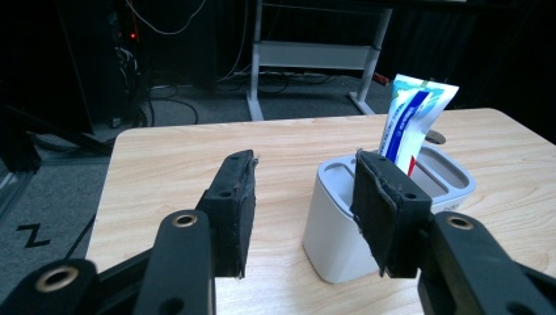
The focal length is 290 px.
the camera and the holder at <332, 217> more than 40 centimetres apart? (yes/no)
No
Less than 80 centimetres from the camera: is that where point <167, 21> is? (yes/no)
No
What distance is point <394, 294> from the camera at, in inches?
11.6
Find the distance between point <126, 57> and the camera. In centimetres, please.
151.7
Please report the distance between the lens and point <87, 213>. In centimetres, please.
105.1
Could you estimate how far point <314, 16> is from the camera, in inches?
64.6
